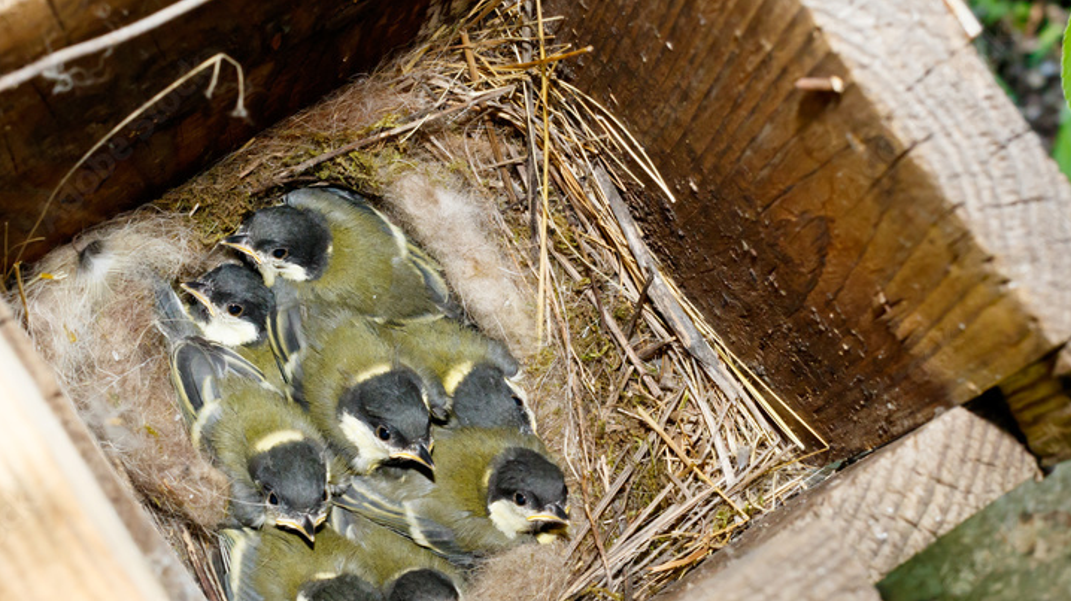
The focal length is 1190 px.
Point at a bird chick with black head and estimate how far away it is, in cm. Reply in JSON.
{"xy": [470, 494], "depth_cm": 32.4}
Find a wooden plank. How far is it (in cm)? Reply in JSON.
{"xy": [149, 540], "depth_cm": 20.3}
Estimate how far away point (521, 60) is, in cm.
30.9
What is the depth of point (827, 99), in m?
0.229
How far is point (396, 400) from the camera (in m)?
0.313
